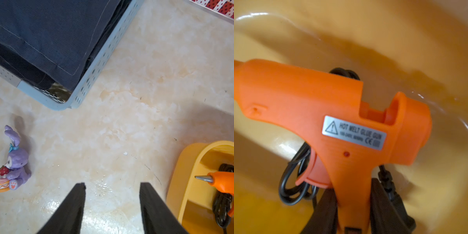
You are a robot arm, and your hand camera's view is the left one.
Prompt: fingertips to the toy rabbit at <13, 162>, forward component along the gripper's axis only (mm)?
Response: 87

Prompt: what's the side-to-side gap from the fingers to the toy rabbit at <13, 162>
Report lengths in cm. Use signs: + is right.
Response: -14.9

